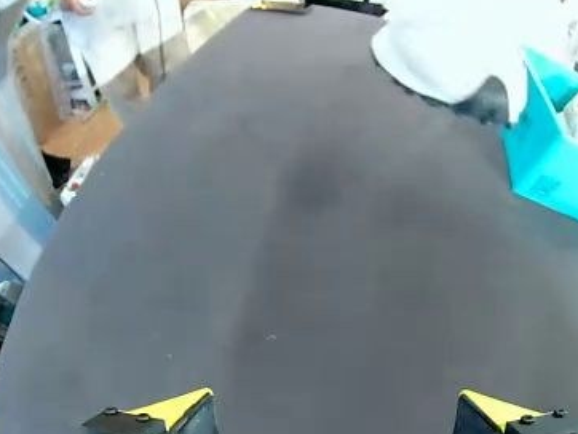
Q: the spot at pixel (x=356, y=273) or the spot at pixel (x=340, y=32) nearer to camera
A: That would be the spot at pixel (x=356, y=273).
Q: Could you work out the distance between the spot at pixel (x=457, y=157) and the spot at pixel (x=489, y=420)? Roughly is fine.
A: ~0.49 m
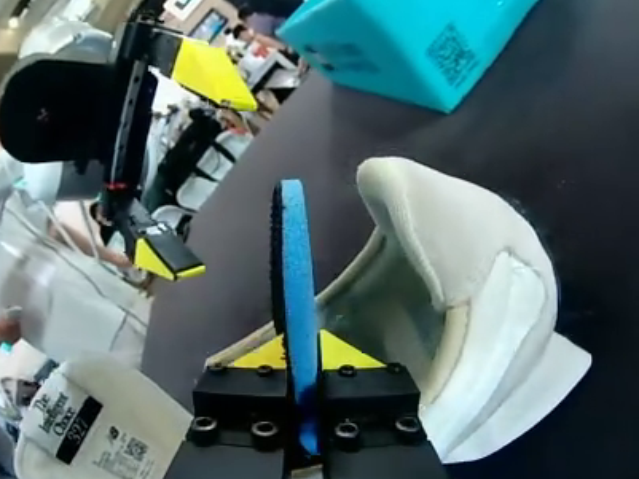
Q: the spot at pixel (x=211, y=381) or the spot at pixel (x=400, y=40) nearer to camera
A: That would be the spot at pixel (x=211, y=381).
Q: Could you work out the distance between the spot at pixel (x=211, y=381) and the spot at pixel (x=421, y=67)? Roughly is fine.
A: ~0.27 m
